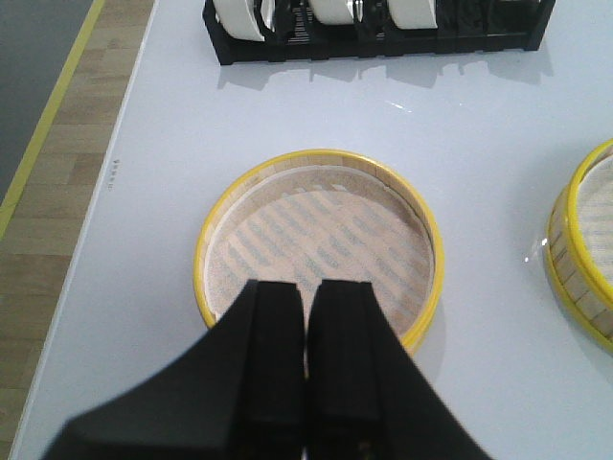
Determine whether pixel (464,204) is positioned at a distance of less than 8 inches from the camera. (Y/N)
N
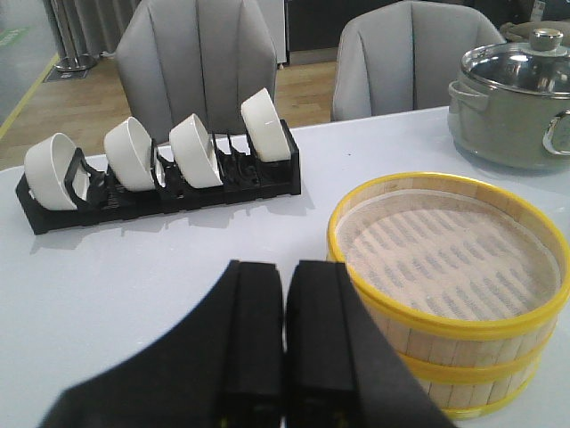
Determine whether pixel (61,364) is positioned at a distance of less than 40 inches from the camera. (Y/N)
Y
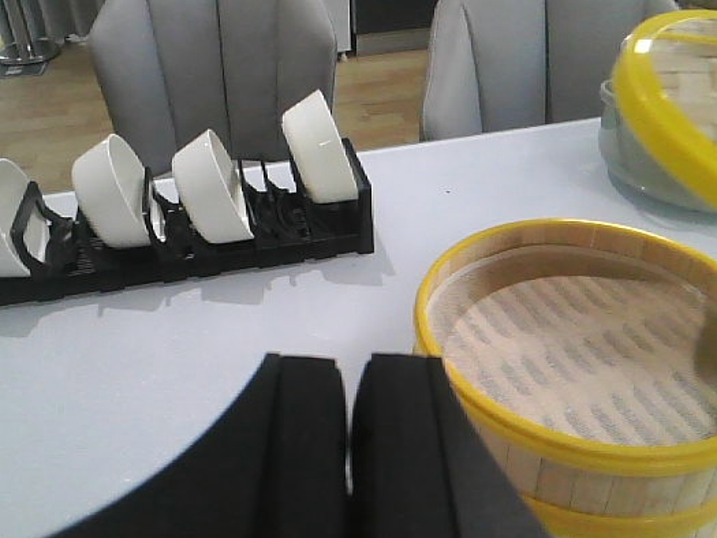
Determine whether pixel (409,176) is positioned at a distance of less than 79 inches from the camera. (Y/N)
Y
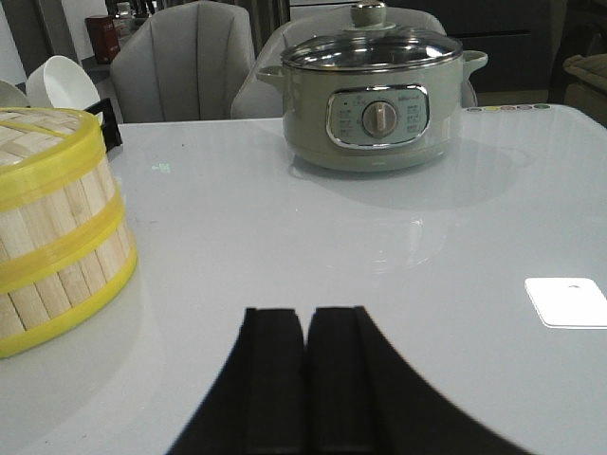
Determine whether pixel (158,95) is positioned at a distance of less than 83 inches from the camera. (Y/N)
Y
